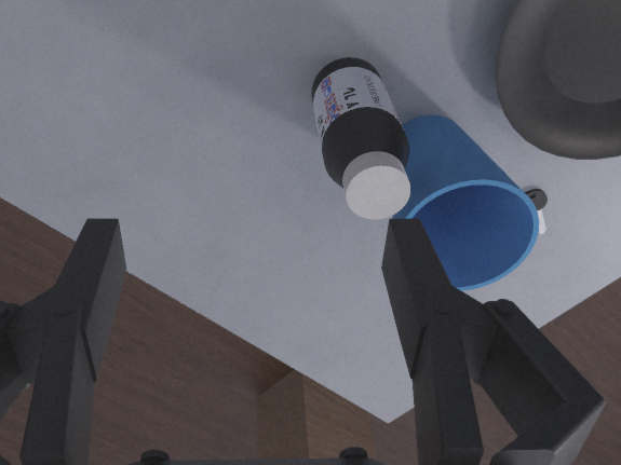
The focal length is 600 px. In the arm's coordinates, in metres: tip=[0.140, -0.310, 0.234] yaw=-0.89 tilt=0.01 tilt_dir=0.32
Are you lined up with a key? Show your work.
Key: at (540, 204)
Spot straight below the gripper: (253, 23)
Error right in the image ≈ 0.201 m
Error up in the image ≈ -0.125 m
Image right, in the arm's axes = (cos(yaw), sin(yaw)) = (cos(-0.89), sin(-0.89)) = (0.629, -0.777)
Image up, in the arm's axes = (-sin(yaw), cos(yaw)) = (0.777, 0.629)
Move = error right × image right + error up × image up = 0.201 × (0.629, -0.777) + (-0.125) × (0.777, 0.629) = (0.029, -0.235) m
New position = tip + move = (0.140, -0.310) + (0.029, -0.235) = (0.169, -0.545) m
Distance to move = √(0.029² + (-0.235)²) = 0.237 m
Lined up (within 0.02 m)? 0.237 ≥ 0.02, so no
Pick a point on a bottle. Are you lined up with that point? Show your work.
Bottle: at (361, 137)
Spot straight below the gripper: (253, 23)
Error right in the image ≈ 0.052 m
Error up in the image ≈ -0.025 m
Image right, in the arm's axes = (cos(yaw), sin(yaw)) = (cos(-0.89), sin(-0.89)) = (0.629, -0.777)
Image up, in the arm's axes = (-sin(yaw), cos(yaw)) = (0.777, 0.629)
Move = error right × image right + error up × image up = 0.052 × (0.629, -0.777) + (-0.025) × (0.777, 0.629) = (0.013, -0.056) m
New position = tip + move = (0.140, -0.310) + (0.013, -0.056) = (0.153, -0.366) m
Distance to move = √(0.013² + (-0.056)²) = 0.057 m
Lined up (within 0.02 m)? 0.057 ≥ 0.02, so no
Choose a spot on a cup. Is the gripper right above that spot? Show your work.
Cup: at (468, 216)
Spot straight below the gripper: (253, 23)
Error right in the image ≈ 0.133 m
Error up in the image ≈ -0.105 m
Image right, in the arm's axes = (cos(yaw), sin(yaw)) = (cos(-0.89), sin(-0.89)) = (0.629, -0.777)
Image up, in the arm's axes = (-sin(yaw), cos(yaw)) = (0.777, 0.629)
Move = error right × image right + error up × image up = 0.133 × (0.629, -0.777) + (-0.105) × (0.777, 0.629) = (0.002, -0.169) m
New position = tip + move = (0.140, -0.310) + (0.002, -0.169) = (0.142, -0.479) m
Distance to move = √(0.002² + (-0.169)²) = 0.169 m
Lined up (within 0.02 m)? 0.169 ≥ 0.02, so no
